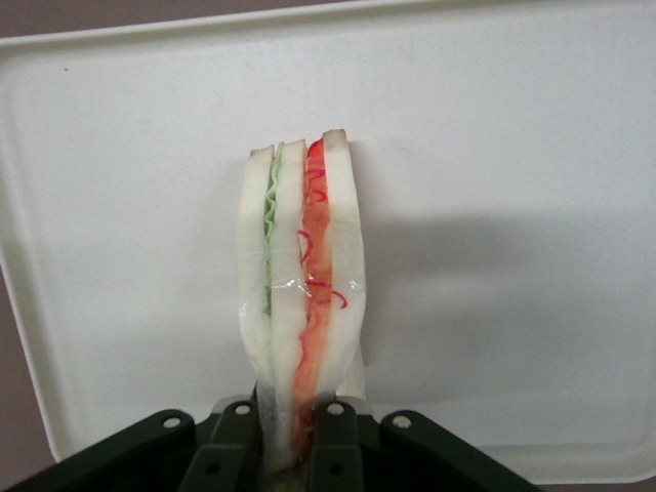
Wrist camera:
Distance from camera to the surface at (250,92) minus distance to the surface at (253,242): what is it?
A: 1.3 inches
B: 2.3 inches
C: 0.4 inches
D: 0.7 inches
B

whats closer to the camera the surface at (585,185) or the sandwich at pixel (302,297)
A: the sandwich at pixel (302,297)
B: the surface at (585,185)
A

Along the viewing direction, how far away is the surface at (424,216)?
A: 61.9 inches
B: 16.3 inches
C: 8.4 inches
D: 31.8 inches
C

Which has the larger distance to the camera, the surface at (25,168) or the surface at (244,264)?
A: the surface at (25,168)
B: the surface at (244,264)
A

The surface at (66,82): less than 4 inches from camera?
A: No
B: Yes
A

